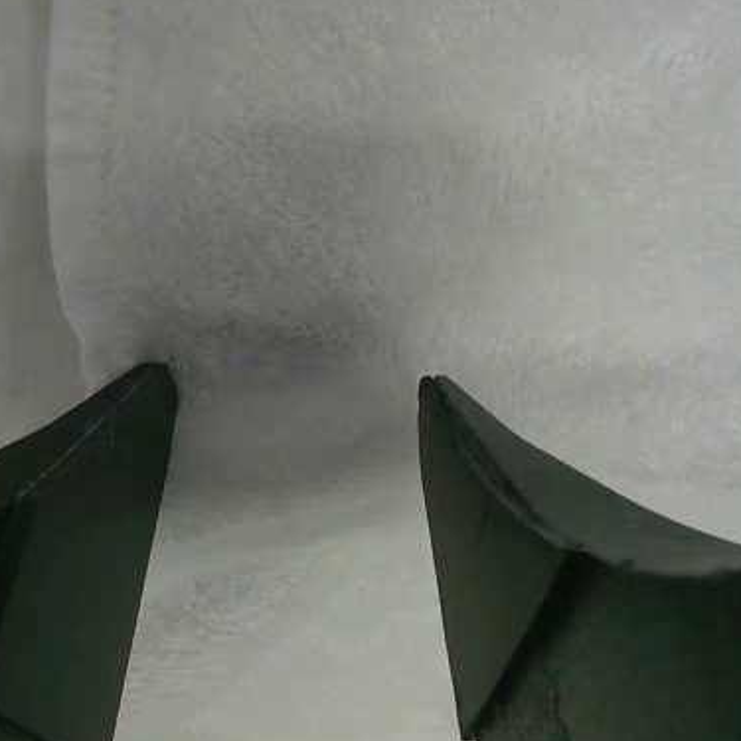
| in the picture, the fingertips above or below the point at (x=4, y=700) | above |
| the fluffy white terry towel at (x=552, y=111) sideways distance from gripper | 5 cm right |
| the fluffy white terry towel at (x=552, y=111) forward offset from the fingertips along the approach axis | 3 cm |
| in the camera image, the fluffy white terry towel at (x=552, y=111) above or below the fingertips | above |
